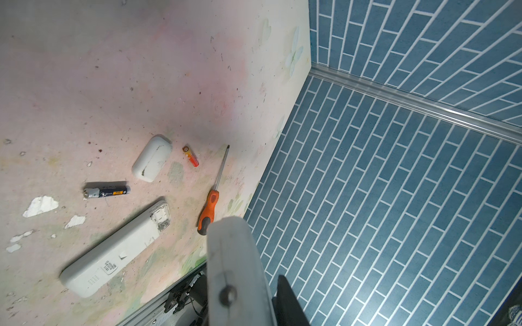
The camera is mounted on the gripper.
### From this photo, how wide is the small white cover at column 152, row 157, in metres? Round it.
0.03

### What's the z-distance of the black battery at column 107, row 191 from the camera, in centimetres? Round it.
20

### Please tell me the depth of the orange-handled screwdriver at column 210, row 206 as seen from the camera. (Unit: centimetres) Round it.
41

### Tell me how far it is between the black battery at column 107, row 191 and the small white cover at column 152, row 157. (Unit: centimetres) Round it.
6

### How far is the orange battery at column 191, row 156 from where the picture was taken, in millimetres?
289

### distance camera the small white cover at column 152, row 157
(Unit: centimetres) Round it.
23

